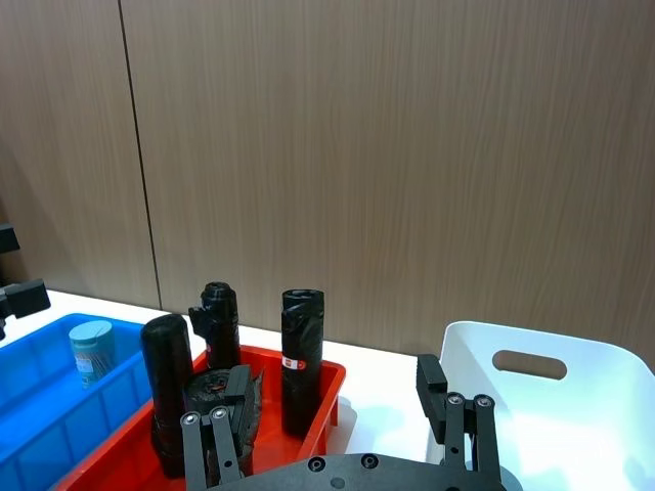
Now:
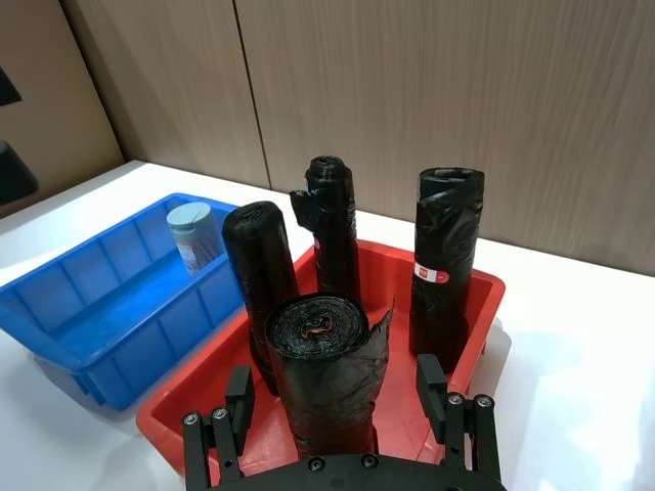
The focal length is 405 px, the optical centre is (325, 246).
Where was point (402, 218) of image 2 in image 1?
[275, 330]
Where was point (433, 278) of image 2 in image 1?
[295, 366]
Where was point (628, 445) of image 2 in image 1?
hidden
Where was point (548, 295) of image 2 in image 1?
[382, 380]
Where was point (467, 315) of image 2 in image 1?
[320, 394]
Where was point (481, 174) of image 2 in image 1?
[321, 293]
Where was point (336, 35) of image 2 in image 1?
[223, 193]
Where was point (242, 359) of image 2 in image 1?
[142, 448]
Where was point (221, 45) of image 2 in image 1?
[126, 191]
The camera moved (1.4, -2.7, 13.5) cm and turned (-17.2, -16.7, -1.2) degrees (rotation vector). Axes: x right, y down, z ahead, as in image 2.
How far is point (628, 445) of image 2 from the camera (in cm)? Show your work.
Same point in image 1: hidden, so can't triangulate
Estimated depth ≈ 28.2 cm
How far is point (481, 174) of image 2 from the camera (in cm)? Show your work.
Same point in image 1: (321, 293)
Lens distortion: small
Without the rotation = (321, 293) rotated by (17.2, 16.7, 1.2) degrees = (444, 170)
Disparity in x = 444 - 481 = -37 px
Pixels from centre = 444 - 325 = 119 px
Depth = (focal length × move right - pixels from centre × move ahead) / disparity = (405 × 1.4 - 119 × 13.5) / (-37) = (567 - 1606.5) / (-37) = -1039.5 / (-37) = 28.1 cm
